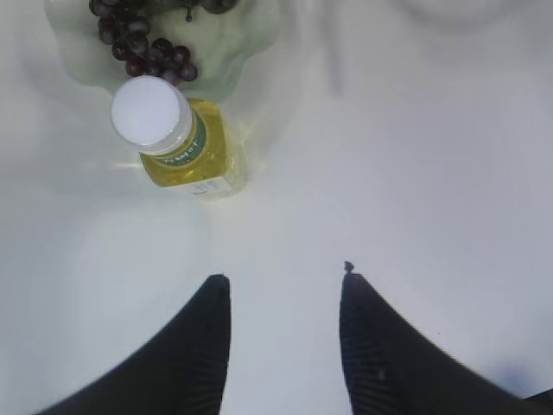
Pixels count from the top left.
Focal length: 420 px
The surface at (258,30) is how far from the surface at (122,380)? Round it. Reply in plain English.
=> About 0.39 meters apart.
Check: the surface at (410,120) nearer than 0.3 meters to camera?
=> No
Give me the direct distance from the surface at (486,134) to the surface at (31,373). Round it. Reply in plain English.
=> About 0.50 meters.
